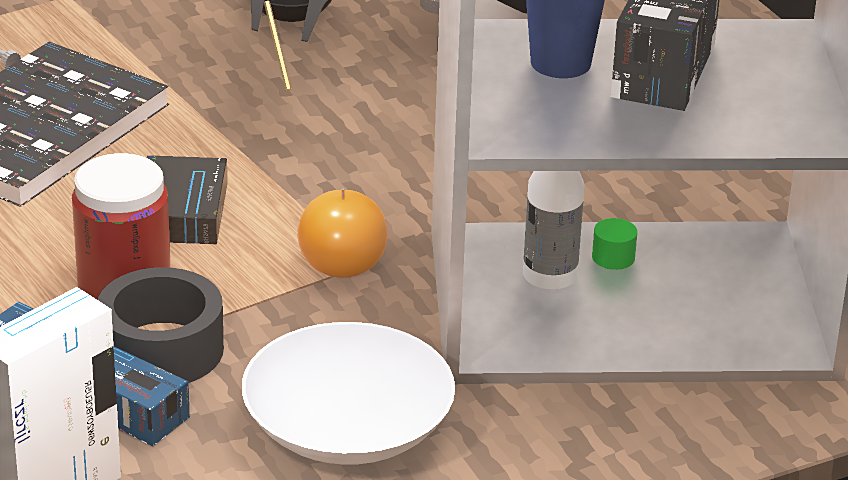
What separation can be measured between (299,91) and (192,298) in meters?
0.41

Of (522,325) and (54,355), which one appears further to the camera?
(522,325)

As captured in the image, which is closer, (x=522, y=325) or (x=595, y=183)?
(x=522, y=325)

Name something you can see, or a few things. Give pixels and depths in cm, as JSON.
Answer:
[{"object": "bowl", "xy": [348, 391], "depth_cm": 197.5}, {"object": "book", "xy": [64, 116], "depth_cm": 228.1}]

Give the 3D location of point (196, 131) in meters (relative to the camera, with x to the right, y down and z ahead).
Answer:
(-0.218, -0.104, 2.306)

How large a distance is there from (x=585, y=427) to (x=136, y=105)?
60.4 cm

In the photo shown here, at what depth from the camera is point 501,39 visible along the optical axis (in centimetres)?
202.7

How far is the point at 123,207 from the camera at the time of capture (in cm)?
200.3

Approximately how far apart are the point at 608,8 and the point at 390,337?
676 mm

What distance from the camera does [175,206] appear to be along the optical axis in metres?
2.15

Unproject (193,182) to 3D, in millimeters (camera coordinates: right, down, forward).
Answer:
(-209, -52, 2180)

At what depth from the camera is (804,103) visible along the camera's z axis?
6.410ft

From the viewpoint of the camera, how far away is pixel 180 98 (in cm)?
235.5

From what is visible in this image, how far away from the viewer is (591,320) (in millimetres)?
2055

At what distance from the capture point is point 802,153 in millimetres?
1891

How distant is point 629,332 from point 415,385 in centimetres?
20.2

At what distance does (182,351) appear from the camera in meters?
1.96
